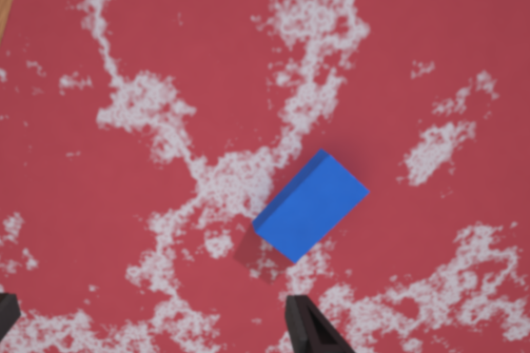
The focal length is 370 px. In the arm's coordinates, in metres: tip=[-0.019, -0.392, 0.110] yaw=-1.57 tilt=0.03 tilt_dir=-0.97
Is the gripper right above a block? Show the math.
Block: pixel (309, 207)
Spot straight below the gripper: (184, 164)
Gap right in the picture ≈ 0.090 m
Gap up in the picture ≈ -0.026 m
Picture right, in the arm's axes = (cos(yaw), sin(yaw)) = (cos(-1.57), sin(-1.57)) = (0.001, -1.000)
Picture up, in the arm's axes = (-sin(yaw), cos(yaw)) = (1.000, 0.001)
Move = gap right × picture right + gap up × picture up = 0.090 × (0.001, -1.000) + (-0.026) × (1.000, 0.001) = (-0.026, -0.090) m
Target = tip + move = (-0.019, -0.392) + (-0.026, -0.090) = (-0.045, -0.482) m
Length of the move = √((-0.026)² + (-0.090)²) = 0.094 m
Lined up (within 0.02 m)? 0.094 ≥ 0.02, so no
